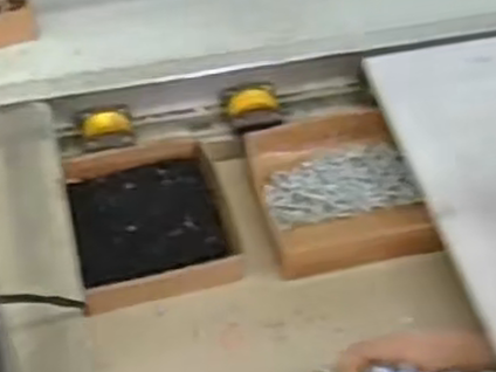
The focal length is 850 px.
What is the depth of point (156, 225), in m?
0.816
